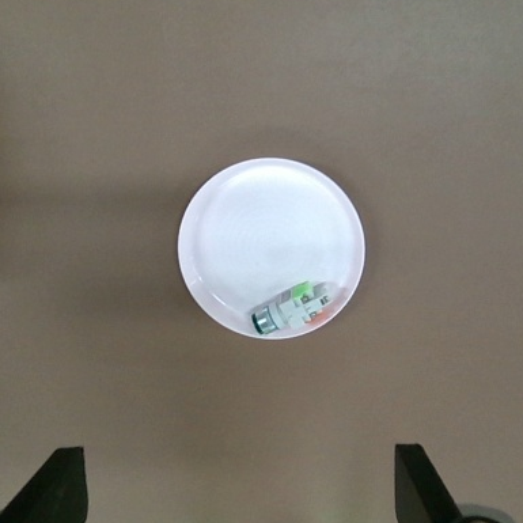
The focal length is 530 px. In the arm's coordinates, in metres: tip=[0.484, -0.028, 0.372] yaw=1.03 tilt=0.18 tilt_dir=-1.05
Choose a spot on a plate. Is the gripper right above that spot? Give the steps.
Plate: at (269, 228)
Going straight down, the gripper lands at: (292, 223)
Gap right in the picture ≈ -0.023 m
Gap up in the picture ≈ -0.006 m
Picture right, in the arm's axes = (cos(yaw), sin(yaw)) = (cos(1.03), sin(1.03)) = (0.515, 0.857)
Picture up, in the arm's axes = (-sin(yaw), cos(yaw)) = (-0.857, 0.515)
Move = gap right * picture right + gap up * picture up = -0.023 * (0.515, 0.857) + (-0.006) * (-0.857, 0.515) = (-0.007, -0.023) m
Goal = tip + move = (0.484, -0.028) + (-0.007, -0.023) = (0.477, -0.051) m
Distance to move = sqrt((-0.007)^2 + (-0.023)^2) = 0.024 m
Lined up (within 0.02 m)? 0.024 >= 0.02, so no
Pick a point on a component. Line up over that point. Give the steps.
Component: at (290, 310)
Going straight down, the gripper lands at: (292, 223)
Gap right in the picture ≈ -0.002 m
Gap up in the picture ≈ -0.083 m
Picture right, in the arm's axes = (cos(yaw), sin(yaw)) = (cos(1.03), sin(1.03)) = (0.515, 0.857)
Picture up, in the arm's axes = (-sin(yaw), cos(yaw)) = (-0.857, 0.515)
Move = gap right * picture right + gap up * picture up = -0.002 * (0.515, 0.857) + (-0.083) * (-0.857, 0.515) = (0.070, -0.044) m
Goal = tip + move = (0.484, -0.028) + (0.070, -0.044) = (0.554, -0.072) m
Distance to move = sqrt(0.070^2 + (-0.044)^2) = 0.083 m
Lined up already (within 0.02 m)? 0.083 >= 0.02, so no
